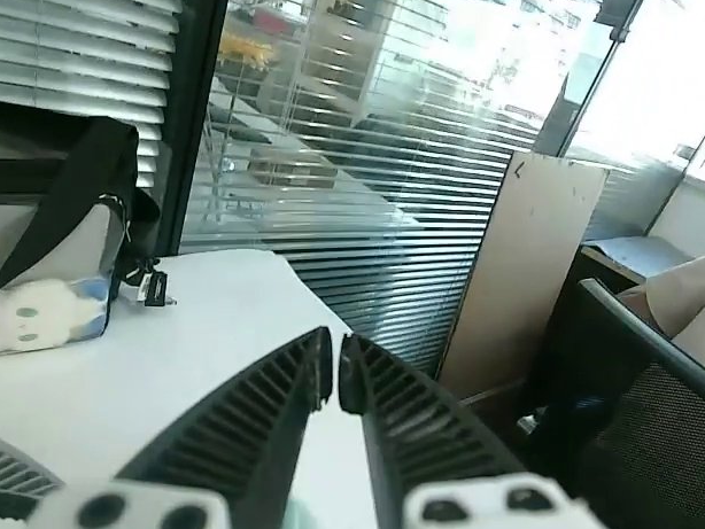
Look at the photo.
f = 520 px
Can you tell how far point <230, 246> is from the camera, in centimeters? 84.0 cm.
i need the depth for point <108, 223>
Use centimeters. Depth: 49.1 cm.
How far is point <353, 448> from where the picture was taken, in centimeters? Depth: 52.9 cm.
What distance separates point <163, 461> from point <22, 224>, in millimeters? My estimate is 435 mm.
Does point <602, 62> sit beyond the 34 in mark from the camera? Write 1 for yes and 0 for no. 1
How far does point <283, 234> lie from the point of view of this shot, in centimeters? About 89.9 cm.
